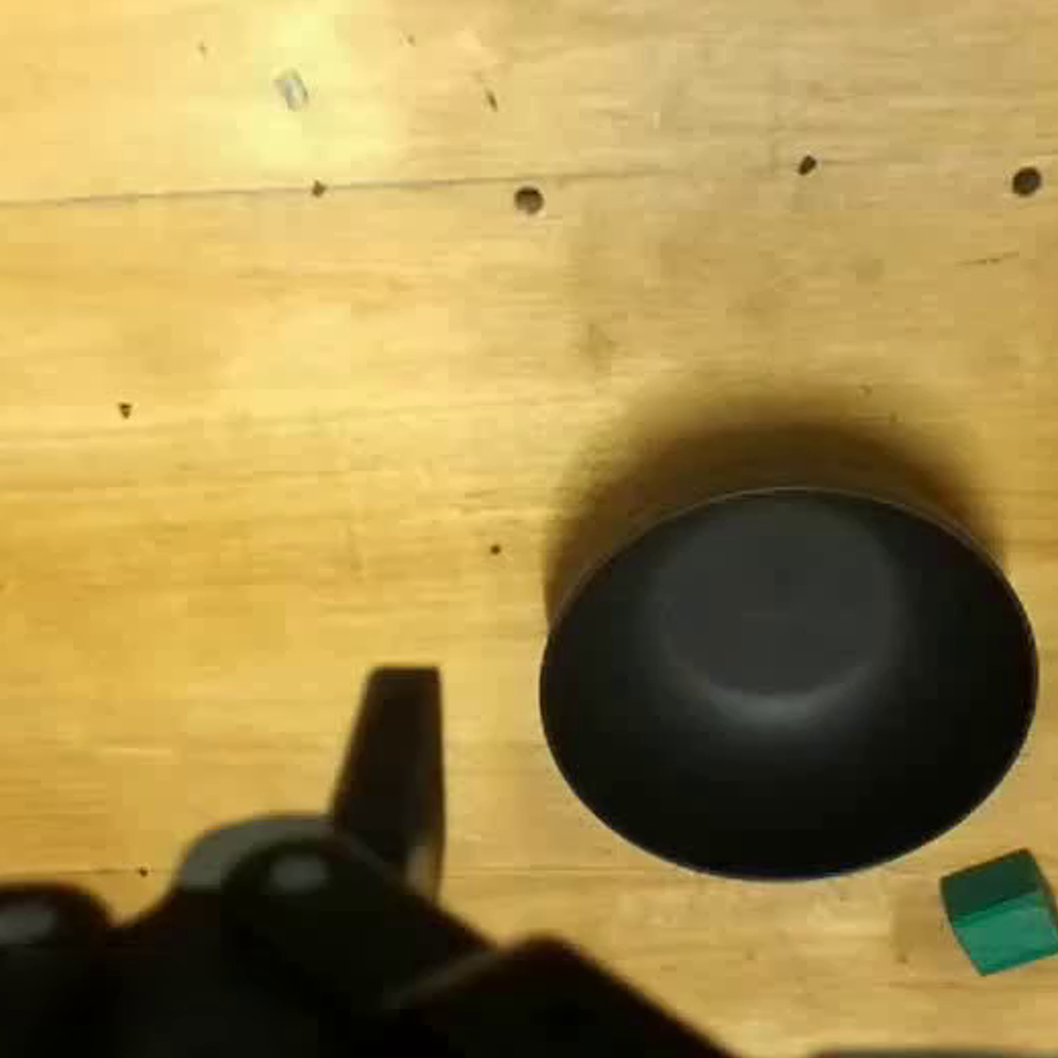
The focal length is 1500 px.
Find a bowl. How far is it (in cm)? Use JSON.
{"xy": [789, 692], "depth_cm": 61.8}
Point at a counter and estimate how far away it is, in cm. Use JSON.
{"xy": [192, 569], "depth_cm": 59.7}
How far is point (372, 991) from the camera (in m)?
0.100
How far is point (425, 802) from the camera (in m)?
0.133
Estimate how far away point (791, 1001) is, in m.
0.739
